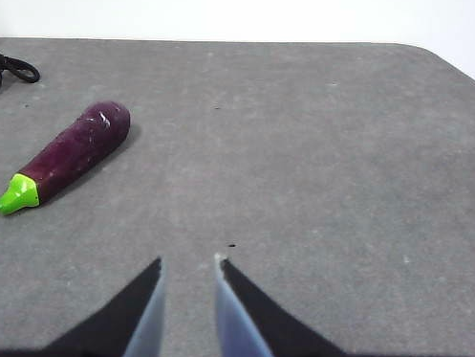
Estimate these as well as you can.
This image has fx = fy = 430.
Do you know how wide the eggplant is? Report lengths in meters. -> Close to 0.036 meters.
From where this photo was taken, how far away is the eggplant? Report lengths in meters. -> It's roughly 0.383 meters from the lens.
